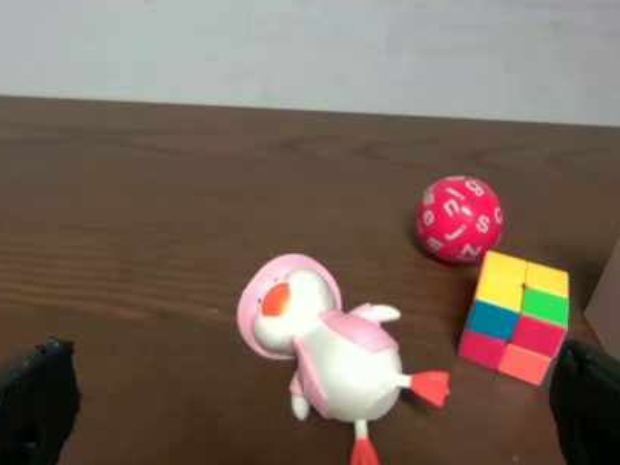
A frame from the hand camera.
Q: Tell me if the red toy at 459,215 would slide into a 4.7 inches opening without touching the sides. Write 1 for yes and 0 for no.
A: 1
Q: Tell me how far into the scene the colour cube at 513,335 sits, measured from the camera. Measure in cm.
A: Looks like 27.8 centimeters.
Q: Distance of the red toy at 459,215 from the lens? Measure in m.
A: About 0.345 meters.
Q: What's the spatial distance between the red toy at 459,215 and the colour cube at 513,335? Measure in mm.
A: Around 93 millimeters.
